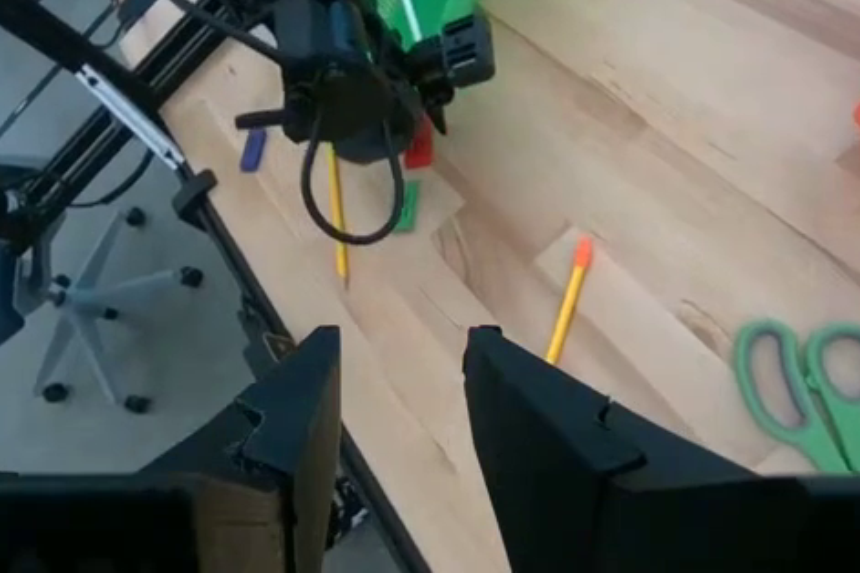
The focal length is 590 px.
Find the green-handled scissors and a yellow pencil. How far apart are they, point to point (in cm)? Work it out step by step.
Green-handled scissors: at (829, 437), depth ≈ 33.0 cm
Yellow pencil: at (583, 260), depth ≈ 43.1 cm
Gap in the image plane ≈ 14.0 cm
Depth gap = 43.1 − 33.0 = 10.1 cm
Straight-line distance = √(gap in the image plane² + depth gap²) = √(14.0² + 10.1²) = 17.3 cm
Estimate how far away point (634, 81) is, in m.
0.463
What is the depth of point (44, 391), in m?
1.909
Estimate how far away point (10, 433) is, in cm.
198.9
